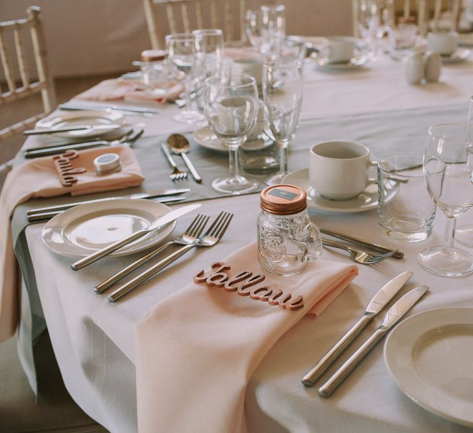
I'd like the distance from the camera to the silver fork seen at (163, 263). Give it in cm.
About 97.6 cm.
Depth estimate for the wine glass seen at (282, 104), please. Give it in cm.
Looks like 115.5 cm.
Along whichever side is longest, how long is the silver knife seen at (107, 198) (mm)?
I make the silver knife seen at (107, 198) about 222 mm.
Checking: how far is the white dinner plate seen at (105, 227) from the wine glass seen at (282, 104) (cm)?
Somewhere around 29.3 cm.
